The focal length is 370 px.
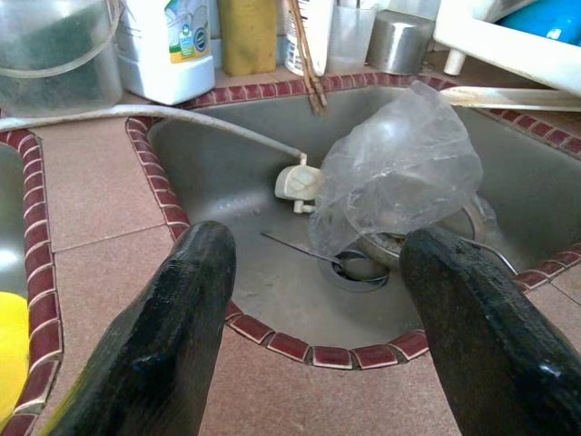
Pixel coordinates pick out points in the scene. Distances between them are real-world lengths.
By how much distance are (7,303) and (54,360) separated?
16.9 cm

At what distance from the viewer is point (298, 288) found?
39.8cm

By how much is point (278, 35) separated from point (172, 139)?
0.660 ft

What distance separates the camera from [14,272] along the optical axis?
1.149 feet

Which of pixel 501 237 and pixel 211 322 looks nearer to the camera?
pixel 211 322

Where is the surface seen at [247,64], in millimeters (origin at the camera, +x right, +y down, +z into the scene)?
(-57, -180, 433)

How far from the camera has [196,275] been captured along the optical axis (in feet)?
0.244

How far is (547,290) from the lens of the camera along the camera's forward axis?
207 millimetres

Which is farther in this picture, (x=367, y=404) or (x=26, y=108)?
(x=26, y=108)

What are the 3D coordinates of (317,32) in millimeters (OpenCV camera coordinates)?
(25, -214, 423)

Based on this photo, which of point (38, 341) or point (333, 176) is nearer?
point (38, 341)

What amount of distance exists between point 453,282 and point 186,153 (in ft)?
1.150

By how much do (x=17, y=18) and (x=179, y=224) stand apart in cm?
19.1

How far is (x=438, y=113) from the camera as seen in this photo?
421 mm

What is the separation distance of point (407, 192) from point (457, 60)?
0.730ft

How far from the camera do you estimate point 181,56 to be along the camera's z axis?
1.092ft

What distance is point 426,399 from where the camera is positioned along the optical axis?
0.490ft

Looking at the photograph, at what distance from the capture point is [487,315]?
6.5 centimetres

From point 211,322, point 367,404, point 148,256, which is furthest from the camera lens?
point 148,256

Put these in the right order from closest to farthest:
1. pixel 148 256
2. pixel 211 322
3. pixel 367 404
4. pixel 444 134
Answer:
pixel 211 322, pixel 367 404, pixel 148 256, pixel 444 134

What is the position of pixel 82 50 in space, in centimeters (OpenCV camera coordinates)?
(-16.6, -12.9, 28.1)

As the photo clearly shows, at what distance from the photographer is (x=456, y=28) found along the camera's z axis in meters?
0.464

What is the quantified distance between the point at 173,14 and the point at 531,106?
0.385m
